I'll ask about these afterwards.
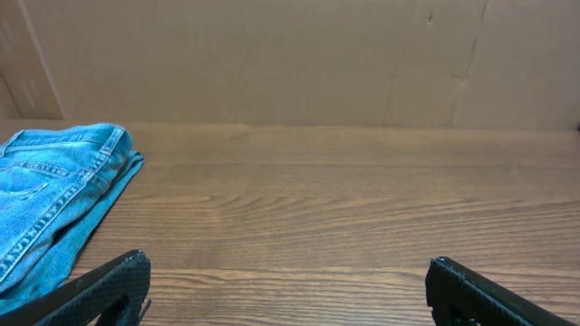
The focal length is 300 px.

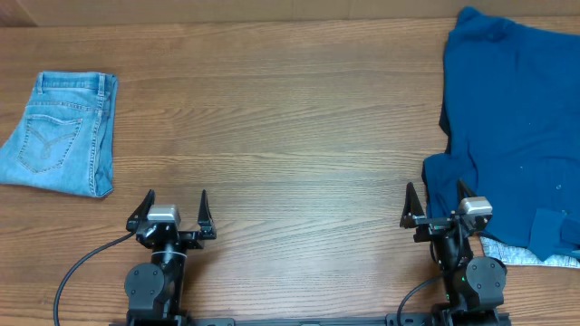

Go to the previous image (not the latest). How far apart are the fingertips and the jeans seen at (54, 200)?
about 319 mm

